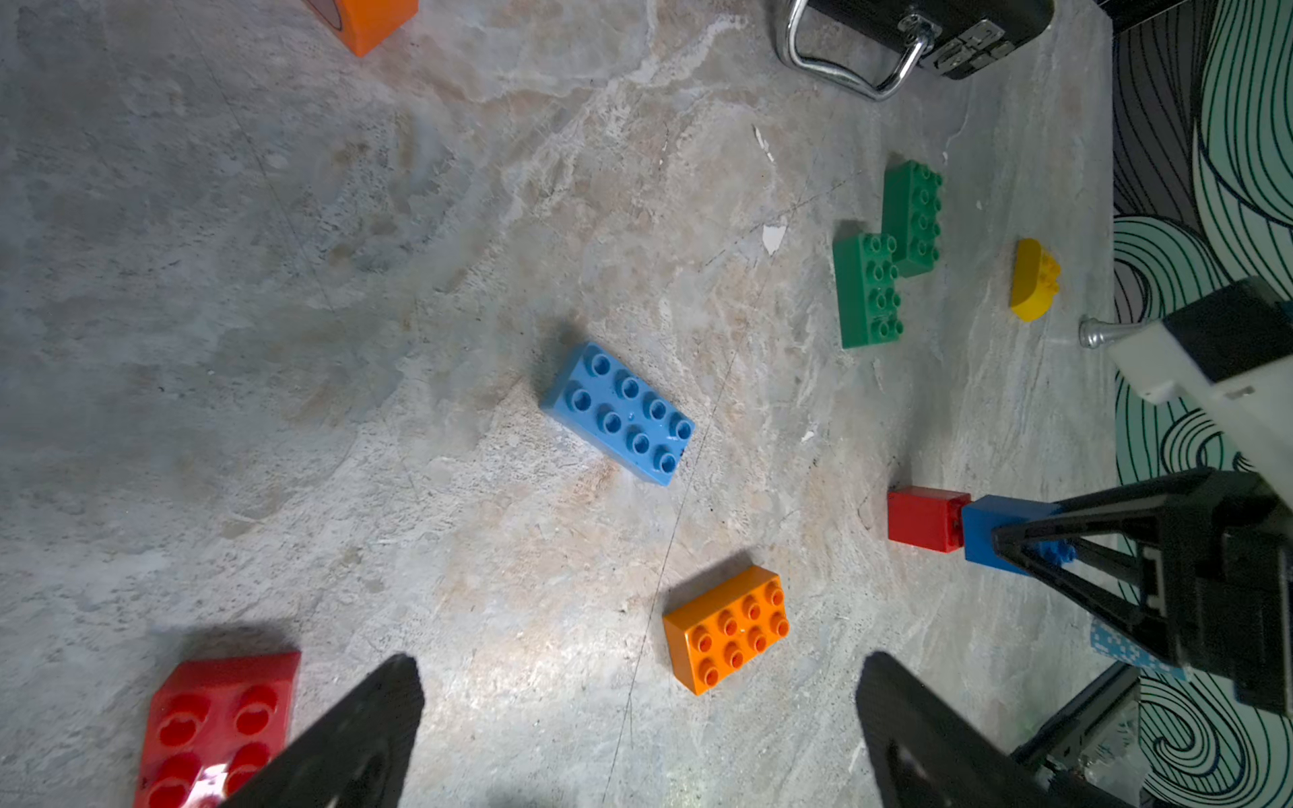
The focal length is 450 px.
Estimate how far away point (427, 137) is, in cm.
17.4
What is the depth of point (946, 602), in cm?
35.6
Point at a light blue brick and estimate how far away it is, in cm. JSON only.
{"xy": [599, 399], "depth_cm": 18.8}
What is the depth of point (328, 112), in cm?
15.9
